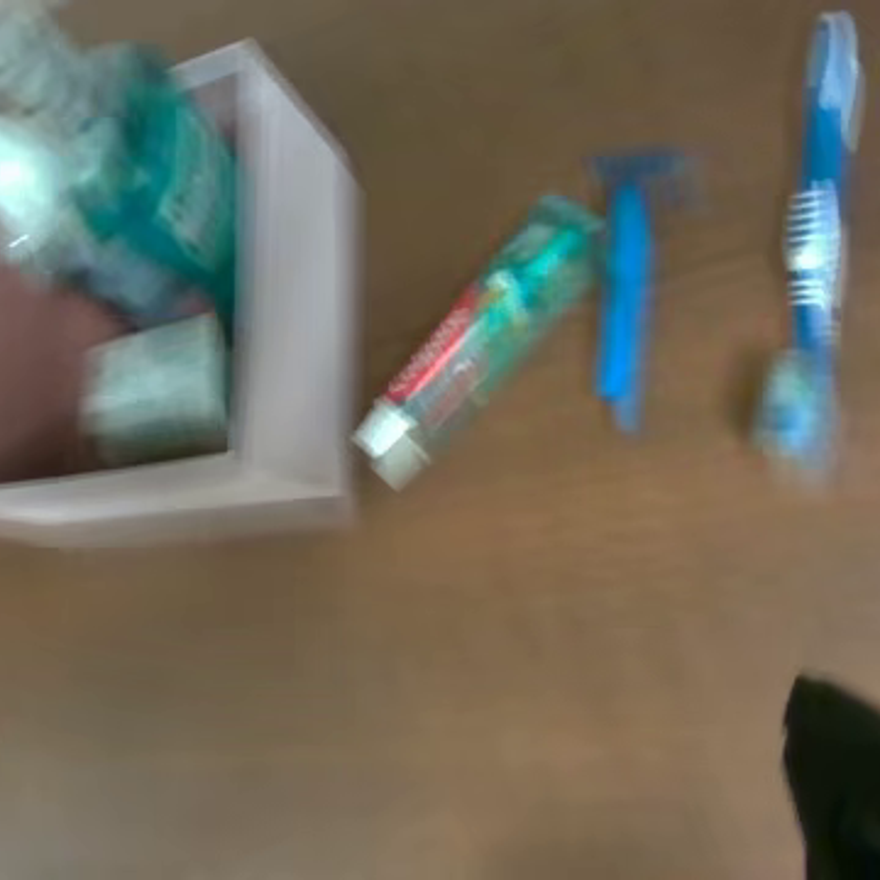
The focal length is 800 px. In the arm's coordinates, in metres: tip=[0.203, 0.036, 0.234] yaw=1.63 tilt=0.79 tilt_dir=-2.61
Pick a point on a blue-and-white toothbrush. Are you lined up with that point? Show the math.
Blue-and-white toothbrush: at (798, 414)
Going straight down, the gripper lands at: (626, 672)
Offset right in the image ≈ 0.069 m
Offset up in the image ≈ 0.093 m
Image right, in the arm's axes = (cos(yaw), sin(yaw)) = (cos(1.63), sin(1.63)) = (-0.059, 0.998)
Image up, in the arm's axes = (-sin(yaw), cos(yaw)) = (-0.998, -0.059)
Move = offset right * image right + offset up * image up = 0.069 * (-0.059, 0.998) + 0.093 * (-0.998, -0.059) = (-0.097, 0.063) m
Goal = tip + move = (0.203, 0.036) + (-0.097, 0.063) = (0.106, 0.099) m
Distance to move = sqrt((-0.097)^2 + 0.063^2) = 0.116 m
Lined up (within 0.02 m)? 0.116 >= 0.02, so no
